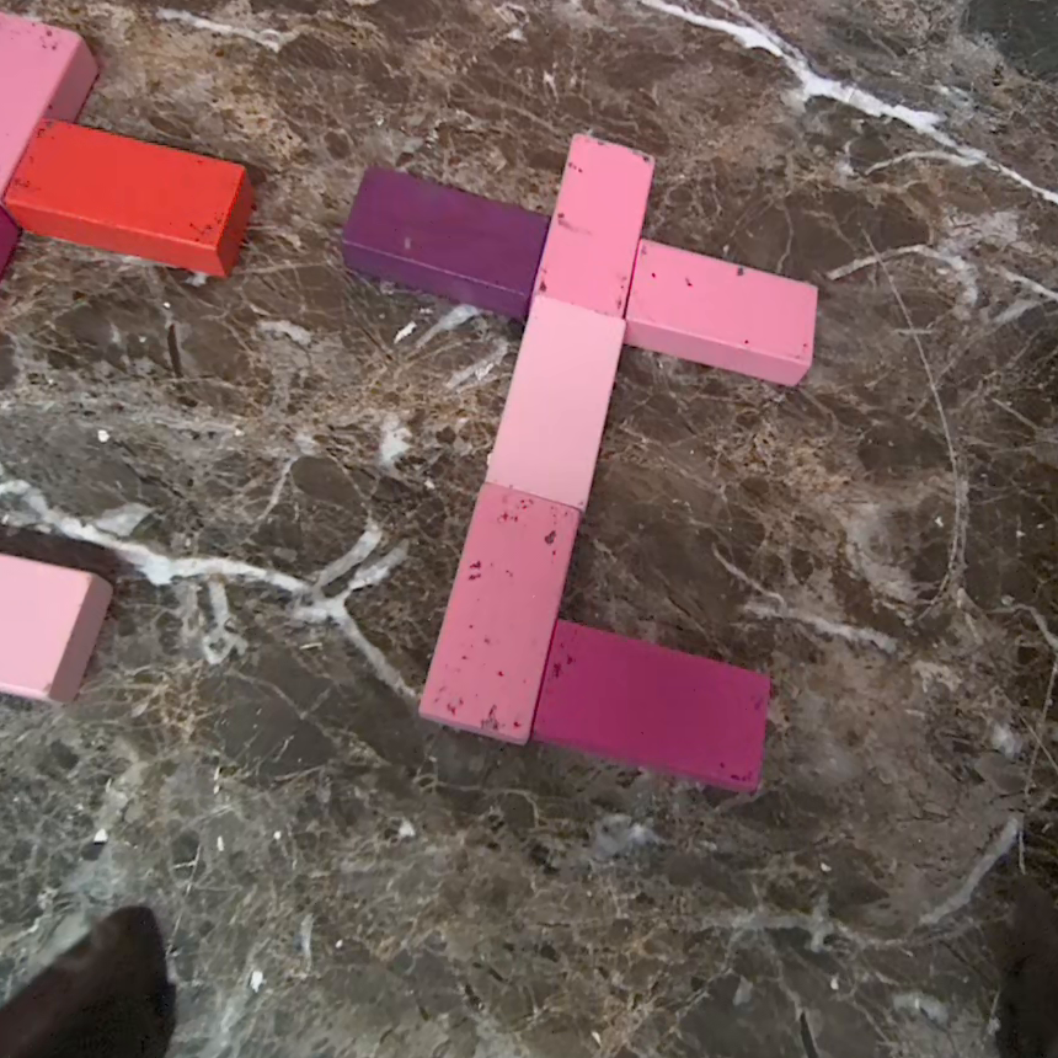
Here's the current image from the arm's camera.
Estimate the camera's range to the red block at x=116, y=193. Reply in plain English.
The estimated depth of the red block at x=116, y=193 from the camera is 9.5 in.
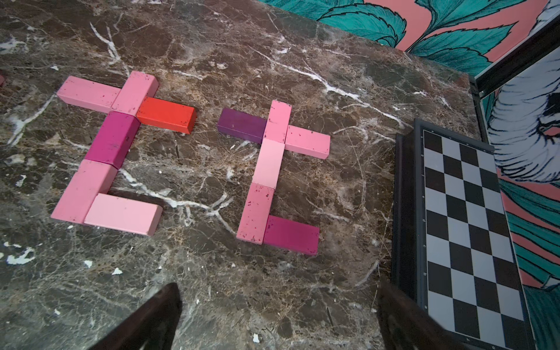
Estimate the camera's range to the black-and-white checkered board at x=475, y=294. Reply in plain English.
The estimated depth of the black-and-white checkered board at x=475, y=294 from the camera is 8.2 in.
